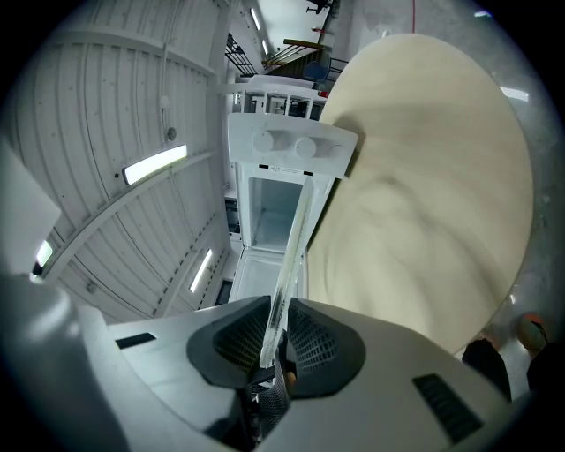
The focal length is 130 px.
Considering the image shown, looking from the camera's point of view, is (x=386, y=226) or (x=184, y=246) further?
(x=184, y=246)

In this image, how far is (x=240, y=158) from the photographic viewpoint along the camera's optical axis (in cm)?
25.1

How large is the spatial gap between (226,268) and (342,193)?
4.713m

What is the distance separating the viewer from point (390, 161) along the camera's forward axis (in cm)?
14.6

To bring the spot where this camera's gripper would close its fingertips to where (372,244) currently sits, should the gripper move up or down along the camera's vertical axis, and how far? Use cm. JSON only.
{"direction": "up", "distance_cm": 3.2}

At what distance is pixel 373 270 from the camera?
0.551 feet

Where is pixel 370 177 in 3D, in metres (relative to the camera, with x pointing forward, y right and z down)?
(0.193, 0.154, -0.092)

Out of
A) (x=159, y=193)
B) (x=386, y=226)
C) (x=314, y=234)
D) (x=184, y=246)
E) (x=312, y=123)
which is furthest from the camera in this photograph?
(x=184, y=246)

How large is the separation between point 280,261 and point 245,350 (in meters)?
0.432

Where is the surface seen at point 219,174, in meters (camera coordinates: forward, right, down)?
(3.424, -1.717, -1.606)

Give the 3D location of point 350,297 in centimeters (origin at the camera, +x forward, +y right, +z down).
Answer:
(21.3, 12.8, 12.1)

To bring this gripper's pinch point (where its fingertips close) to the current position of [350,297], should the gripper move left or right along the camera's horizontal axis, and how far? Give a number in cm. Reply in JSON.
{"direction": "right", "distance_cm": 13.5}

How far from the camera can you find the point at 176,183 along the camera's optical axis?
2116 mm

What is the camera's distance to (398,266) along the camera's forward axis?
0.126 meters

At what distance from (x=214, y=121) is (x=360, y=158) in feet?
12.473

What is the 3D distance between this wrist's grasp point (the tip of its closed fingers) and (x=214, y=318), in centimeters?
5.4

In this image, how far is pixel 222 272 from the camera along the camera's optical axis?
428.0cm

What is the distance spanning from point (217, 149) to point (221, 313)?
398.4cm

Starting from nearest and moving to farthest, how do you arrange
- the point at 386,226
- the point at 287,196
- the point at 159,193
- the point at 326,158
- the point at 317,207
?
1. the point at 386,226
2. the point at 326,158
3. the point at 317,207
4. the point at 287,196
5. the point at 159,193

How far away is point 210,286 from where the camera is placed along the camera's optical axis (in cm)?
396.0

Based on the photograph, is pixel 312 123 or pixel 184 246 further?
pixel 184 246

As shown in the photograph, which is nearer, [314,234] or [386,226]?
[386,226]

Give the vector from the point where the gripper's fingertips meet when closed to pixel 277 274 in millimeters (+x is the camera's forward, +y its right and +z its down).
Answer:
(367, -2, 104)

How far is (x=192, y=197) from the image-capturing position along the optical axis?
276.3 cm

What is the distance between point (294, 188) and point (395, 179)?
473 mm

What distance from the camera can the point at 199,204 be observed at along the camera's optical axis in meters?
3.076

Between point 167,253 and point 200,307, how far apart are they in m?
2.362
